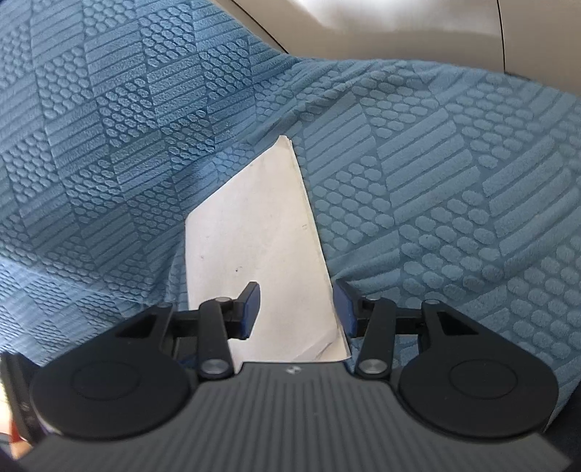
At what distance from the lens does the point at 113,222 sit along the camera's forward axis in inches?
9.93

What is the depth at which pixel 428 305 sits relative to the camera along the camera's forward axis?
8.6cm

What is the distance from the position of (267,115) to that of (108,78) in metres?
0.174

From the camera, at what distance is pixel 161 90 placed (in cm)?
23.0

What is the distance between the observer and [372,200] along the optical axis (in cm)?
16.4

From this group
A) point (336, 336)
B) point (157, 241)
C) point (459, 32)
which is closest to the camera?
point (336, 336)

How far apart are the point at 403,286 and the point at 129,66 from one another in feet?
0.996

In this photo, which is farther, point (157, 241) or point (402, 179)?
point (157, 241)

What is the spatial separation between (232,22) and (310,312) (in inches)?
11.97

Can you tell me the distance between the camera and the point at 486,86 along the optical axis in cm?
12.8

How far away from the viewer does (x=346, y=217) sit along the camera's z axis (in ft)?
0.567

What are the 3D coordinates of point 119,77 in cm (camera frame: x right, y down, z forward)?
(-17.6, -15.0, 19.6)

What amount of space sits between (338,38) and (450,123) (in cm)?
26.6

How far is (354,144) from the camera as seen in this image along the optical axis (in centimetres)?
18.4

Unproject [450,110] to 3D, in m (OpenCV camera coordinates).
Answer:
(0.102, -0.077, 0.143)

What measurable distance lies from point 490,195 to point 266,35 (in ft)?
1.340

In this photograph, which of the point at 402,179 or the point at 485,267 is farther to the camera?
the point at 402,179

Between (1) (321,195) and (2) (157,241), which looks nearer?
(1) (321,195)

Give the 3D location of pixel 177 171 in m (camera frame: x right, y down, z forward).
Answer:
(-0.137, -0.063, 0.286)

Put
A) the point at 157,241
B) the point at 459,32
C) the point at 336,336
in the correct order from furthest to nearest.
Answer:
the point at 157,241 > the point at 459,32 > the point at 336,336

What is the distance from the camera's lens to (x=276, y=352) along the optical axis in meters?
0.163

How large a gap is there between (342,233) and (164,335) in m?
0.127

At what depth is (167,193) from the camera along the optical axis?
287 millimetres
